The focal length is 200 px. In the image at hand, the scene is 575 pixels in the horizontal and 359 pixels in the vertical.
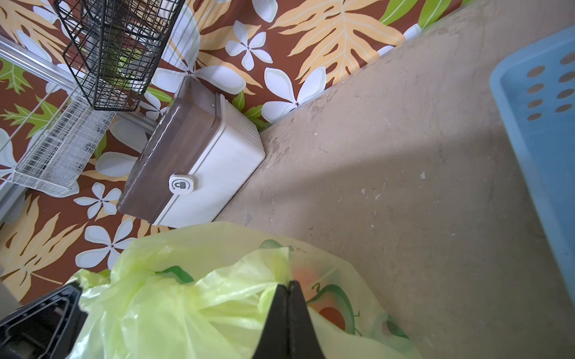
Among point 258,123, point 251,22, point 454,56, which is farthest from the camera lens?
point 258,123

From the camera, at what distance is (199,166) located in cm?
44.7

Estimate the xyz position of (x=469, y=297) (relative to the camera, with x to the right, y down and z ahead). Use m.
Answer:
(0.154, 0.093, 0.169)

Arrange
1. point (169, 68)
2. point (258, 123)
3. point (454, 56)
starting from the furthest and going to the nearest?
1. point (258, 123)
2. point (169, 68)
3. point (454, 56)

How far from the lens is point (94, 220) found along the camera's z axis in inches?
22.43

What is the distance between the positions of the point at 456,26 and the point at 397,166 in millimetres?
204

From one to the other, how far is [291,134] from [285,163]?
7.1 cm

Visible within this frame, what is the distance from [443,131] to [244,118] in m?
0.449

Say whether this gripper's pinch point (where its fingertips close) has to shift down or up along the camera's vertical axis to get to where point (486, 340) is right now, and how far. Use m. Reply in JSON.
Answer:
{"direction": "down", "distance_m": 0.065}

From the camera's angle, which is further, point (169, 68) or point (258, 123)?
point (258, 123)

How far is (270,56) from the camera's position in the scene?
43.1 centimetres

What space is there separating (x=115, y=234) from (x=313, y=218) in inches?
24.55

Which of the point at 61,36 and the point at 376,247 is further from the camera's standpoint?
the point at 61,36

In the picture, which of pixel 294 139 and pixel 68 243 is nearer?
pixel 294 139

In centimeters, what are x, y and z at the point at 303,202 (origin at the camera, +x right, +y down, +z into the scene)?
(3.0, 3.9, 35.3)

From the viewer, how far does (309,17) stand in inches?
13.97

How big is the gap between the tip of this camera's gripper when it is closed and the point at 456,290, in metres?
0.174

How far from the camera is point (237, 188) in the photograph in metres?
0.526

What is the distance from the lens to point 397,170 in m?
0.257

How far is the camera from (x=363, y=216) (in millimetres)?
265

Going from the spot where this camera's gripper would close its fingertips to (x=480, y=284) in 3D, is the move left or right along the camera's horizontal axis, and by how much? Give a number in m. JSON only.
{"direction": "right", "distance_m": 0.162}

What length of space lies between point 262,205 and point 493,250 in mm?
352

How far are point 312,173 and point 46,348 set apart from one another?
0.369 metres

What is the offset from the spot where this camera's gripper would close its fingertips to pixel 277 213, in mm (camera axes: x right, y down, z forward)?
(-17, 12, 296)

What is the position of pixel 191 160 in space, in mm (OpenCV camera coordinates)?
(-205, -37, 434)

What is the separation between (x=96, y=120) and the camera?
0.487 metres

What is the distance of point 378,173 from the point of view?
27.3 cm
